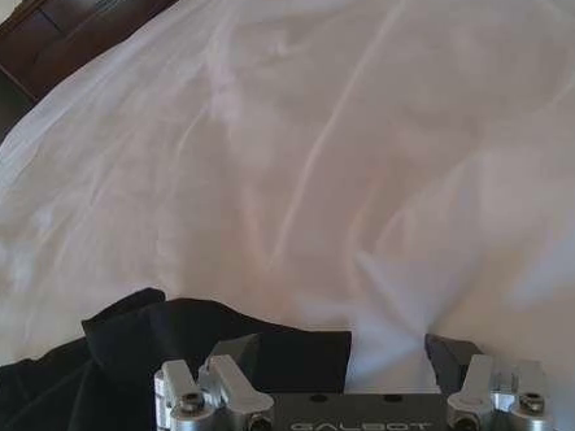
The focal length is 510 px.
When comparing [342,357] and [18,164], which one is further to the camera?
[18,164]

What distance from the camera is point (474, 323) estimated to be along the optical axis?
197 mm

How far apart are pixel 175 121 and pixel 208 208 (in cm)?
20.8

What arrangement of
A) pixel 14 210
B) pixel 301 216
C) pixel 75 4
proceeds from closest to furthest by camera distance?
pixel 301 216 < pixel 14 210 < pixel 75 4

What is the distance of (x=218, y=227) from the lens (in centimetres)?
36.2

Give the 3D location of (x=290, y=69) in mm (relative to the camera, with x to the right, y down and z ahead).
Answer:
(3, -131, 462)

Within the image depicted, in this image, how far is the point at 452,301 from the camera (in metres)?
0.209

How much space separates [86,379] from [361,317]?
150mm

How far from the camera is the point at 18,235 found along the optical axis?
0.625 meters

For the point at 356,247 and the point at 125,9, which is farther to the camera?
the point at 125,9

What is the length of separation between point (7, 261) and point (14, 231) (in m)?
0.076

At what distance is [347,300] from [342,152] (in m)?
0.118

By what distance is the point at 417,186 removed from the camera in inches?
10.62

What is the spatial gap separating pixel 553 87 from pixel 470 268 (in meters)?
0.119

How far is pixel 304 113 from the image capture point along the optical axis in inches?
15.56

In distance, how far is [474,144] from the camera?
266 millimetres

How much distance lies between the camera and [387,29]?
408 mm

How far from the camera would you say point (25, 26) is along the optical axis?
265.6cm

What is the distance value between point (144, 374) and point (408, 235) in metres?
0.151

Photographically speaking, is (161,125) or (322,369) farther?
(161,125)

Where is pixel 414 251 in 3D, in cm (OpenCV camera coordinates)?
(6.1, 1.7, 23.9)

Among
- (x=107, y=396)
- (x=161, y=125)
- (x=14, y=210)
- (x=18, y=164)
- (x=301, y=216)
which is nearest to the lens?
(x=107, y=396)

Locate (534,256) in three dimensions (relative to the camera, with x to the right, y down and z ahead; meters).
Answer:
(0.098, 0.016, 0.196)
